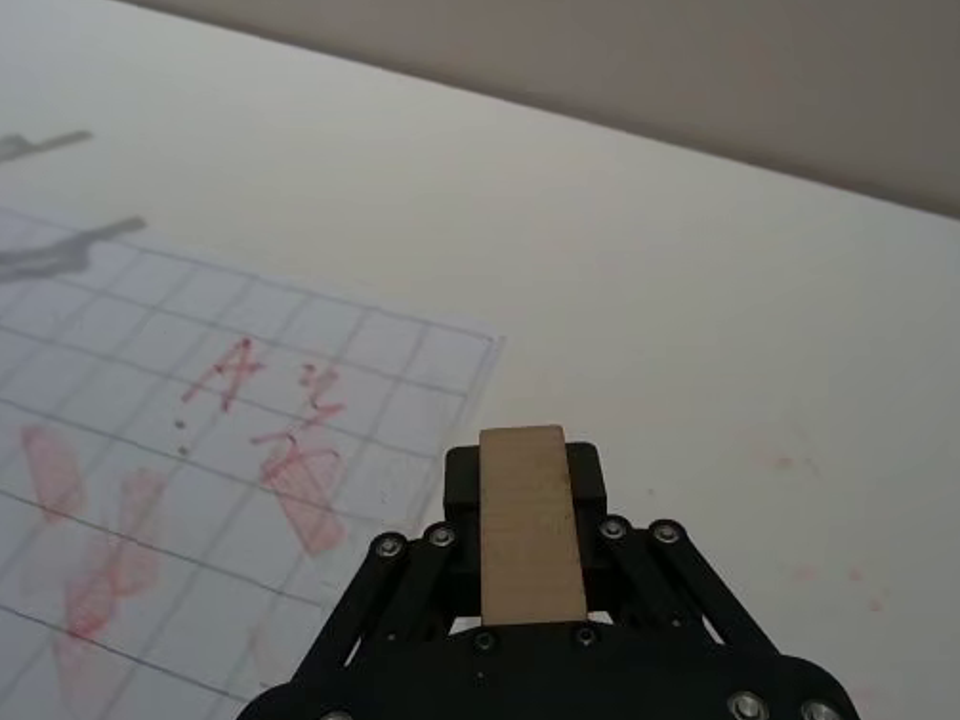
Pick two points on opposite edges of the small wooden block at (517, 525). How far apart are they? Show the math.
True size ≈ 1.8 cm
Opposite edges: (481, 527), (574, 522)
Size in pixels = √((574 - 481)² + (527 - 522)²) = 93 px
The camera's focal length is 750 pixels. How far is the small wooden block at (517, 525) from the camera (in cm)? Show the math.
Distance = focal length · true size / size in pixels = 750 · 1.8 / 93 = 14.5 cm
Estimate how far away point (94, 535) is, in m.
0.23
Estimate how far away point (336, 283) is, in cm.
31.1
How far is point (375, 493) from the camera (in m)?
0.24
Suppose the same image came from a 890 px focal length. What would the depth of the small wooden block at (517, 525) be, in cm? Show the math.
Distance = focal length · true size / size in pixels = 890 · 1.8 / 93 = 17.2 cm
